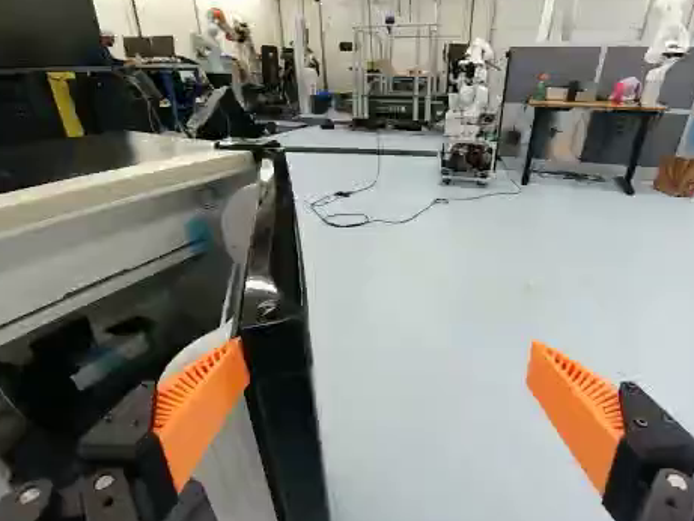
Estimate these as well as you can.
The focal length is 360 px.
Input: Please estimate how far the white-walled fridge at column 60, row 261 lies from point column 545, row 125. Give it in feet.
Output: About 13.3 ft.
Input: is point column 560, row 39 nearer to camera compared to the white-walled fridge at column 60, row 261
True or false?
Output: False.
Input: Please report the distance between the lens and point column 176, row 339. Give it in feet.
Output: About 2.8 ft.
Input: How far into the scene is point column 509, row 182, counting from the camera? Give it in feet.
Output: About 11.2 ft.
